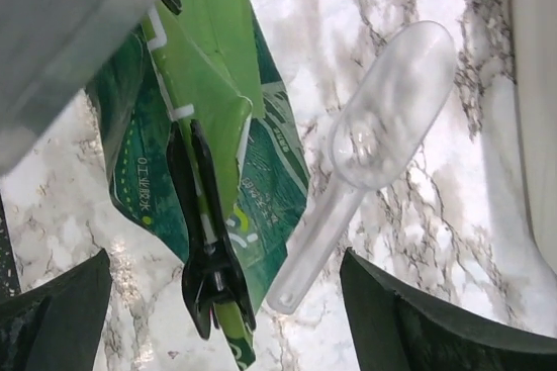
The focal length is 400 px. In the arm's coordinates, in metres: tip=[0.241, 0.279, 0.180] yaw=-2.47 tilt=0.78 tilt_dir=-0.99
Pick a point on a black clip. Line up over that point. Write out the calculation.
Black clip: pixel (213, 280)
Spot straight below the gripper: (226, 263)
Error right in the image ≈ -0.005 m
Error up in the image ≈ -0.005 m
Image right, in the arm's axes = (cos(yaw), sin(yaw)) = (cos(-2.47), sin(-2.47)) = (-0.783, -0.622)
Image up, in the arm's axes = (-sin(yaw), cos(yaw)) = (0.622, -0.783)
Move = error right · image right + error up · image up = -0.005 · (-0.783, -0.622) + (-0.005) · (0.622, -0.783) = (0.001, 0.007) m
Target = tip + move = (0.241, 0.279) + (0.001, 0.007) = (0.242, 0.286) m
Length of the move = √(0.001² + 0.007²) = 0.007 m
Lined up already (within 0.02 m)? 0.007 < 0.02, so yes
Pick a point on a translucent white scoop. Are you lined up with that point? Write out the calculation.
Translucent white scoop: pixel (377, 132)
Spot straight below the gripper: (226, 263)
Error right in the image ≈ 0.128 m
Error up in the image ≈ 0.064 m
Image right, in the arm's axes = (cos(yaw), sin(yaw)) = (cos(-2.47), sin(-2.47)) = (-0.783, -0.622)
Image up, in the arm's axes = (-sin(yaw), cos(yaw)) = (0.622, -0.783)
Move = error right · image right + error up · image up = 0.128 · (-0.783, -0.622) + 0.064 · (0.622, -0.783) = (-0.060, -0.130) m
Target = tip + move = (0.241, 0.279) + (-0.060, -0.130) = (0.181, 0.149) m
Length of the move = √((-0.060)² + (-0.130)²) = 0.143 m
Lined up (within 0.02 m)? 0.143 ≥ 0.02, so no
